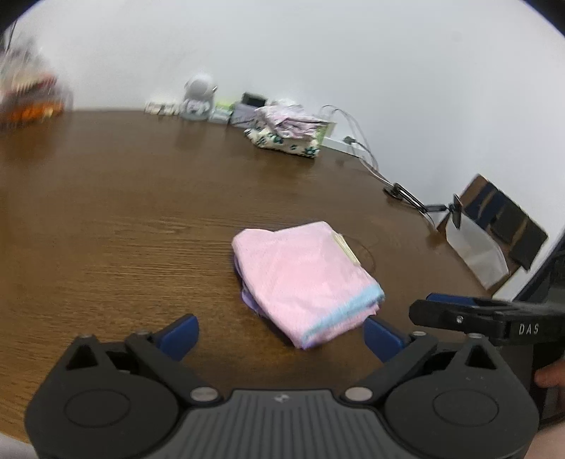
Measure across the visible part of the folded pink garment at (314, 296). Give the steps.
True size: about 12.1 cm
Opposite edges: (262, 229), (343, 333)
Size in the image = sqrt((343 - 262)^2 + (333 - 229)^2) = 132 px
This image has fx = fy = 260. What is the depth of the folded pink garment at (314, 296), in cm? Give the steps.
Depth = focal length * true size / size in the image = 260 * 12.1 / 132 = 23.8 cm
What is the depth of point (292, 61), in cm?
60.8
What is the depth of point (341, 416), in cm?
5.0
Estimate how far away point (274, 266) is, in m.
0.22
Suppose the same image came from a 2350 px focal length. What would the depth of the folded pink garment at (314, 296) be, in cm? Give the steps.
Depth = focal length * true size / size in the image = 2350 * 12.1 / 132 = 215.4 cm
